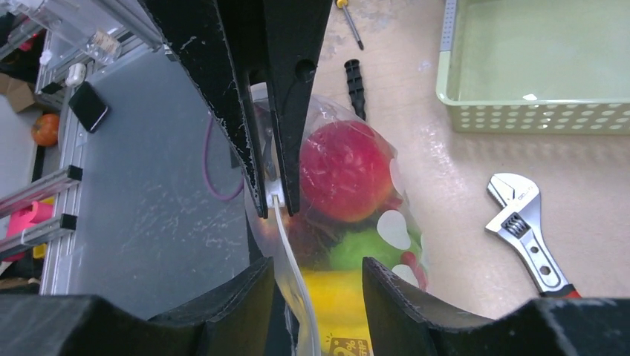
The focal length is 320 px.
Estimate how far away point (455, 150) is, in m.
0.39
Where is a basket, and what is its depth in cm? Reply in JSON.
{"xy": [534, 70], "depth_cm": 37.7}
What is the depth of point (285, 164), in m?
0.14
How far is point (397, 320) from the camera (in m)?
0.07
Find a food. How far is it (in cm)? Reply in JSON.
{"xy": [346, 153], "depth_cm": 22.1}
